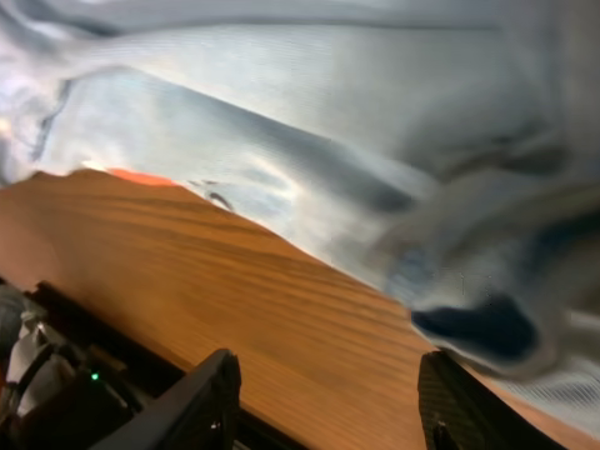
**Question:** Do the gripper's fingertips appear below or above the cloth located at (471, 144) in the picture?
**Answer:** below

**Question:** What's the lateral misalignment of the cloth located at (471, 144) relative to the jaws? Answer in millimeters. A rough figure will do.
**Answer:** right by 32

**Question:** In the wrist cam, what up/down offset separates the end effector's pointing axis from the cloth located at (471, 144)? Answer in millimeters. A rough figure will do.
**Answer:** up by 50

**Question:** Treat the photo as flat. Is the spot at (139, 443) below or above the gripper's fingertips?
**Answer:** below

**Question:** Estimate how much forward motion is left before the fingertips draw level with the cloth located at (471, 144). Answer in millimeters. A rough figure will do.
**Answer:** 16

